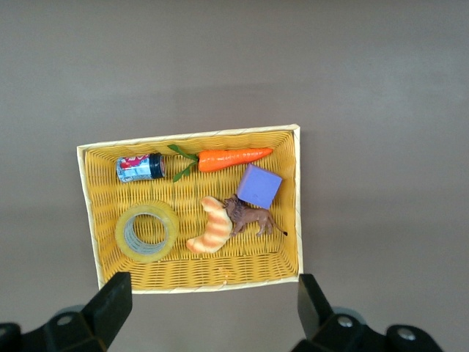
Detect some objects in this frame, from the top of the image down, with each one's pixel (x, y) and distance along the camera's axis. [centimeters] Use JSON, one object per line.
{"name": "orange toy carrot", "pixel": [214, 160], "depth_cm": 52.4}
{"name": "blue can", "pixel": [148, 166], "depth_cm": 50.6}
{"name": "purple block", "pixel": [259, 186], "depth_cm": 50.4}
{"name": "brown lion figurine", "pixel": [239, 213], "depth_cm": 54.0}
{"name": "toy croissant", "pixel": [218, 230], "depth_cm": 54.4}
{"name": "yellow tape roll", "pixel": [126, 239], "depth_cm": 52.7}
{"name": "yellow wicker basket", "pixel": [247, 259], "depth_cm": 57.2}

